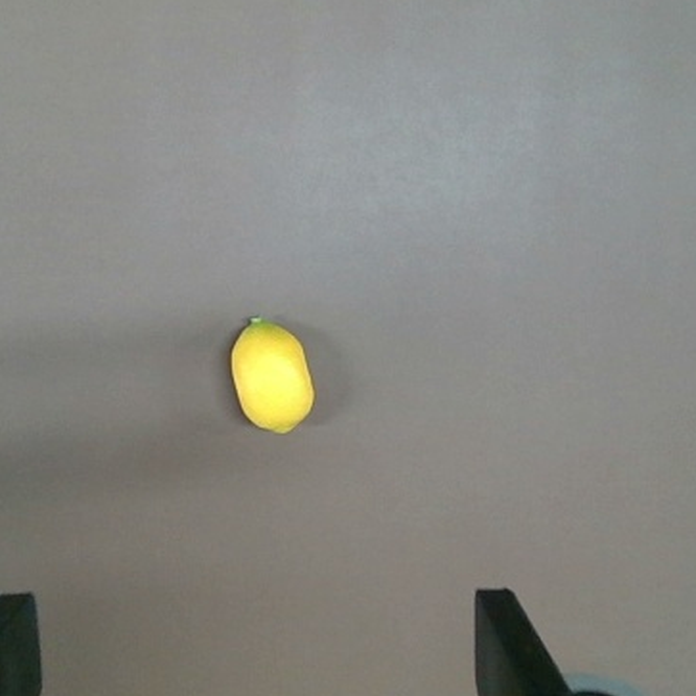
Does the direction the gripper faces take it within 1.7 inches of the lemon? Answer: yes
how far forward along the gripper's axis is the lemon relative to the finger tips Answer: approx. 15.6 inches
